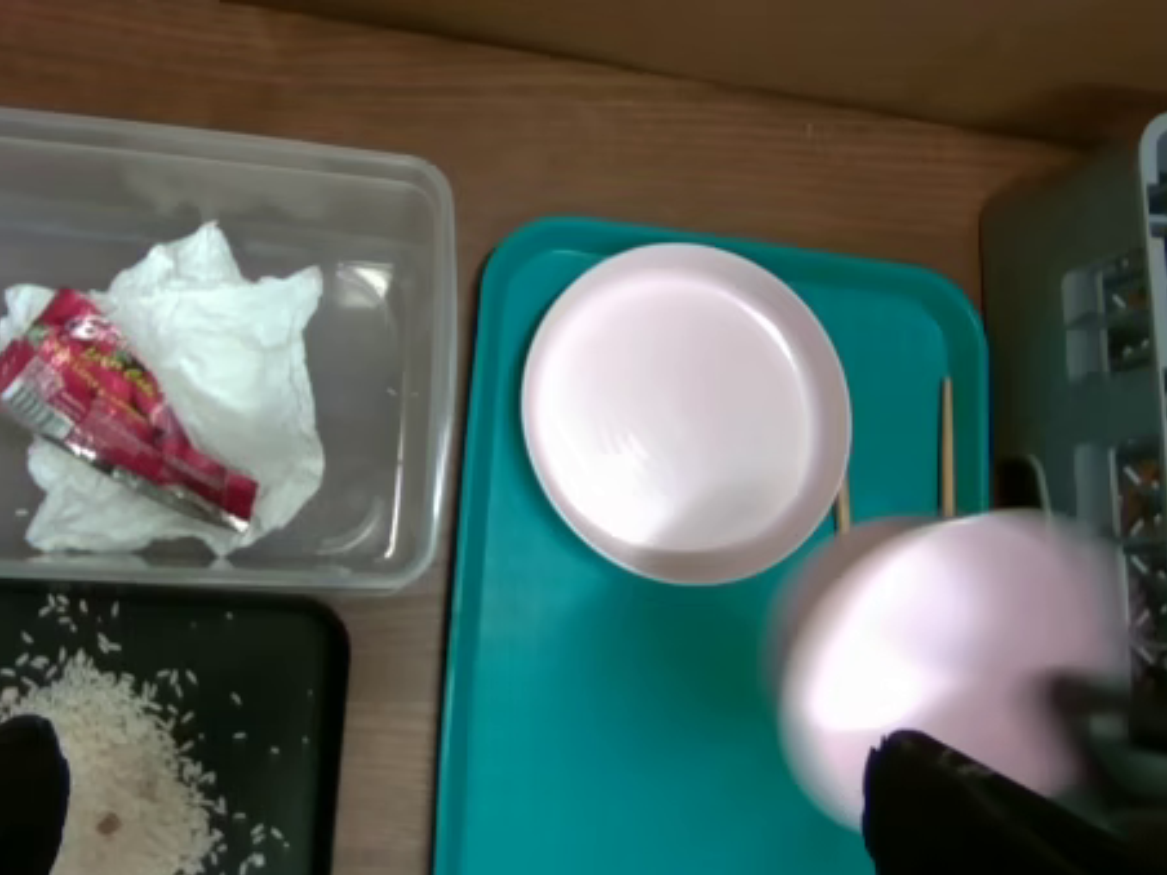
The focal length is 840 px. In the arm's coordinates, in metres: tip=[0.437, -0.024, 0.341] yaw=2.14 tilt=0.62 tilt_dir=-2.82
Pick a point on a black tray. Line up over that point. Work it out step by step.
Black tray: at (264, 643)
Where the gripper would land: (350, 627)
Offset right in the image ~ -0.043 m
Offset up in the image ~ -0.008 m
Image right, in the arm's axes = (cos(yaw), sin(yaw)) = (cos(2.14), sin(2.14)) = (-0.539, 0.842)
Image up, in the arm's axes = (-sin(yaw), cos(yaw)) = (-0.842, -0.539)
Move = offset right * image right + offset up * image up = -0.043 * (-0.539, 0.842) + (-0.008) * (-0.842, -0.539) = (0.030, -0.032) m
Goal = tip + move = (0.437, -0.024) + (0.030, -0.032) = (0.467, -0.056) m
Length of the move = sqrt(0.030**2 + (-0.032)**2) = 0.044 m
Lined up already (within 0.02 m)? 0.044 >= 0.02, so no
